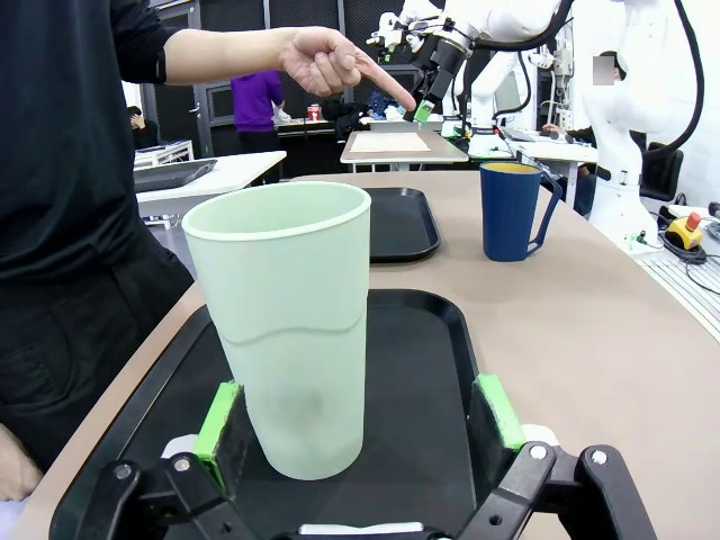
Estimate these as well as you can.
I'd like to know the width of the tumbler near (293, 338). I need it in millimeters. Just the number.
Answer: 72
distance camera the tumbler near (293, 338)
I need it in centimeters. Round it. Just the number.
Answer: 17
